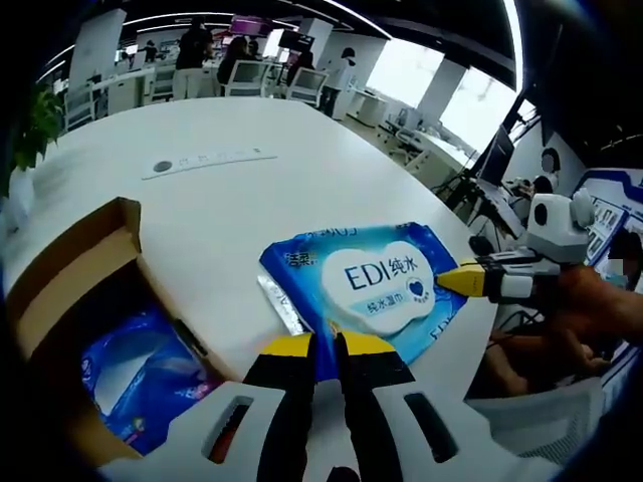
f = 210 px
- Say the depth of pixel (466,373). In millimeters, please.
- 220 mm
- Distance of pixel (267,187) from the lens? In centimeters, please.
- 35.2 cm
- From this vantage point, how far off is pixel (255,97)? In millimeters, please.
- 782 mm
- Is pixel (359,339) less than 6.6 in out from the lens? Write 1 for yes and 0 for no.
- 1
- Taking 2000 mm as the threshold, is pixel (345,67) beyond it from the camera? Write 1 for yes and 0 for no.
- 1
